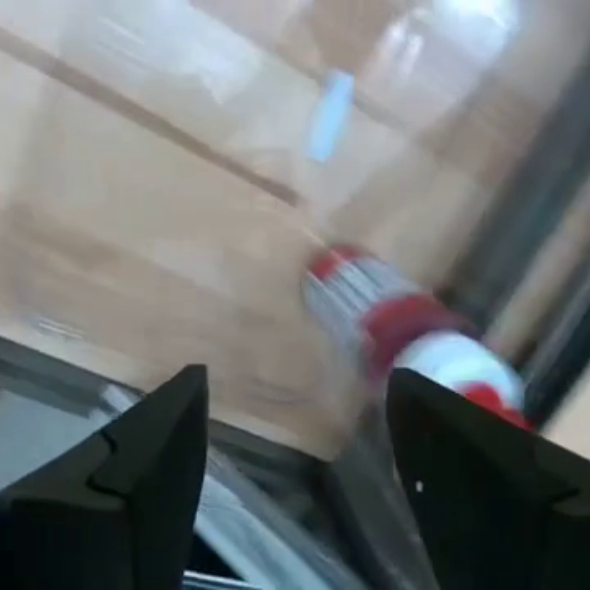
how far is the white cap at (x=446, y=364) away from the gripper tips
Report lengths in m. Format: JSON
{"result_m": 0.046}
